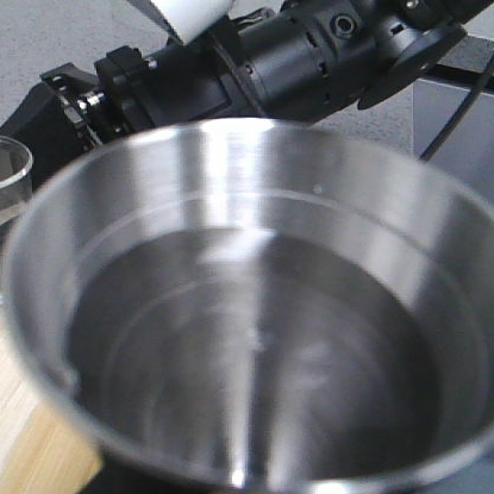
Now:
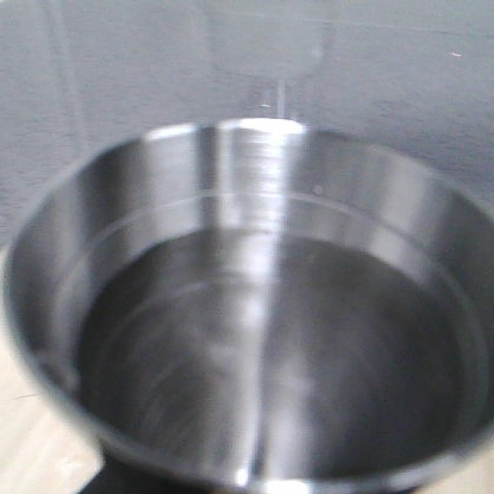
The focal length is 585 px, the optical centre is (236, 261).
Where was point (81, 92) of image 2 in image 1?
out of view
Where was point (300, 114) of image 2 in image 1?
hidden
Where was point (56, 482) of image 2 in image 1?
out of view
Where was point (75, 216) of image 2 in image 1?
moved
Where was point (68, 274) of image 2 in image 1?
moved
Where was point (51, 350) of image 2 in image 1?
on the gripper
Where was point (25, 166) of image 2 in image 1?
out of view
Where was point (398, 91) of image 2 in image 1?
hidden
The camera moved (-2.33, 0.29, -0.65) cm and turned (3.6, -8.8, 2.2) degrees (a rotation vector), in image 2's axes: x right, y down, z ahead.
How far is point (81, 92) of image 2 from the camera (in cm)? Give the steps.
Match in image 1: out of view, so can't triangulate
Depth ≈ 55.0 cm
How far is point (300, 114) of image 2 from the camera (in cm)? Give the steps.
Match in image 1: hidden, so can't triangulate
Depth ≈ 51.4 cm
